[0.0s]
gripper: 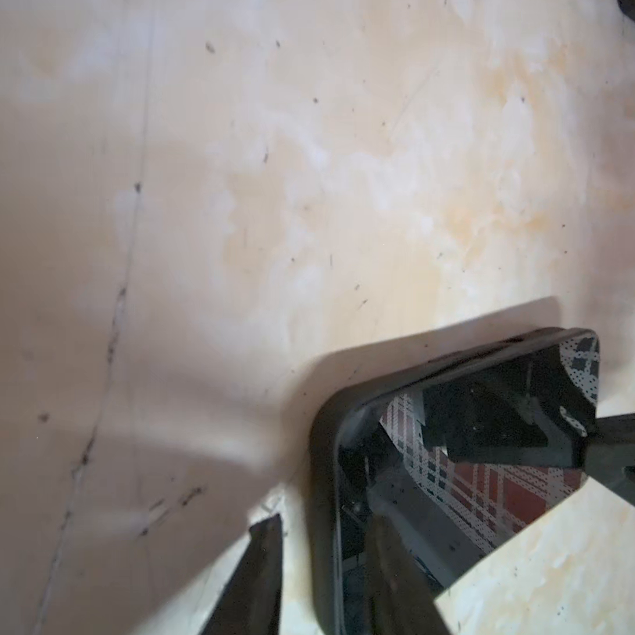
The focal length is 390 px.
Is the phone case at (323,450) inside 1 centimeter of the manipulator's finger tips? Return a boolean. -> False
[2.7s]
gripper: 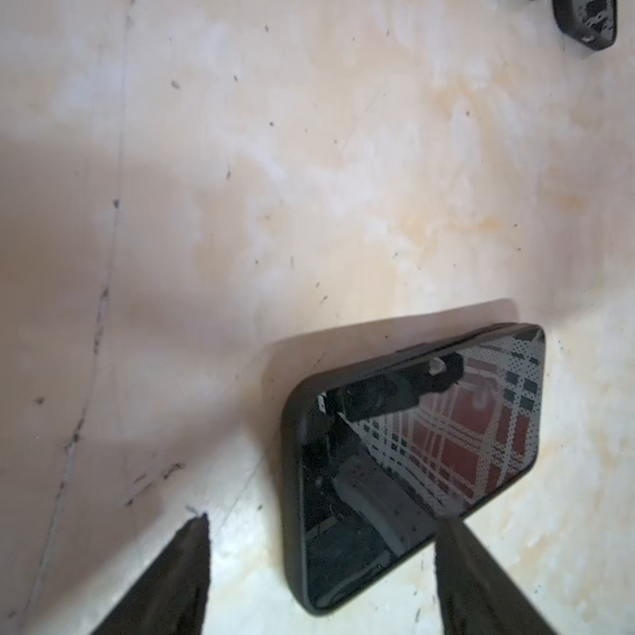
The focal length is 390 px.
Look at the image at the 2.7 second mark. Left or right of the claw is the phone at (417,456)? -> Right
